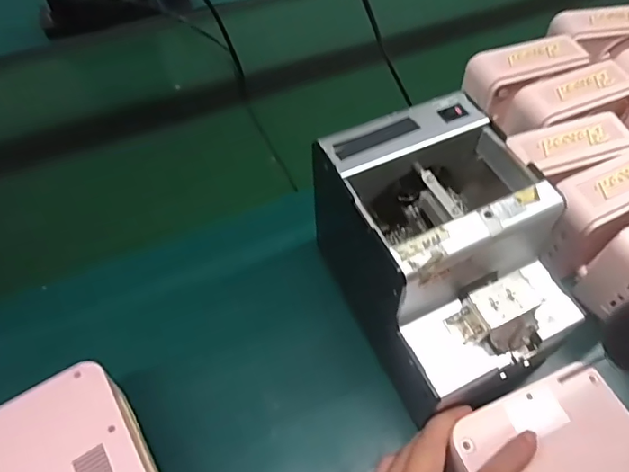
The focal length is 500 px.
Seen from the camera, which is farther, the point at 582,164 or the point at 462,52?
the point at 462,52

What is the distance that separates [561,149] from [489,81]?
106 mm

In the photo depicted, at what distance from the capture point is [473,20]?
0.830m

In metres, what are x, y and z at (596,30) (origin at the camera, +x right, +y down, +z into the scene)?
(0.307, -0.224, 0.511)

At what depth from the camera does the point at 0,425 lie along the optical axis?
0.351 m

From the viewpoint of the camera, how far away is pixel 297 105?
2.380ft

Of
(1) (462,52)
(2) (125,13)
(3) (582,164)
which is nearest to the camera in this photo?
(3) (582,164)

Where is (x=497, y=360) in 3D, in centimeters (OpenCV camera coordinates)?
(12.2, 8.2, 32.6)

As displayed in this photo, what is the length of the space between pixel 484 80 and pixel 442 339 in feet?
0.880

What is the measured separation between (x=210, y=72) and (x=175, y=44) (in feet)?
0.206

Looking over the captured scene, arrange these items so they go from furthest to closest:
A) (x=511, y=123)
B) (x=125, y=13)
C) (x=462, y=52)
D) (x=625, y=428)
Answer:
(x=462, y=52), (x=125, y=13), (x=511, y=123), (x=625, y=428)

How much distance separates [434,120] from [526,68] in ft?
0.607

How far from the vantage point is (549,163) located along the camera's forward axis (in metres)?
0.395

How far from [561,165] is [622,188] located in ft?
0.161

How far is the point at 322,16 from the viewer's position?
32.57 inches

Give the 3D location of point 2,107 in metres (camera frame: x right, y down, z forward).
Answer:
(-0.441, -0.186, 0.763)

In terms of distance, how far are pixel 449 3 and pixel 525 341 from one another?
2.433ft

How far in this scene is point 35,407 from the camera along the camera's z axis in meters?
0.355

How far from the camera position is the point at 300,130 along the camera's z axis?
731 millimetres

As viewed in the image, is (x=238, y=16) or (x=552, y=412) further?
(x=238, y=16)

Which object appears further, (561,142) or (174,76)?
(174,76)

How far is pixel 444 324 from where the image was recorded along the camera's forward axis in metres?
0.340

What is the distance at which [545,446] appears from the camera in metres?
0.318
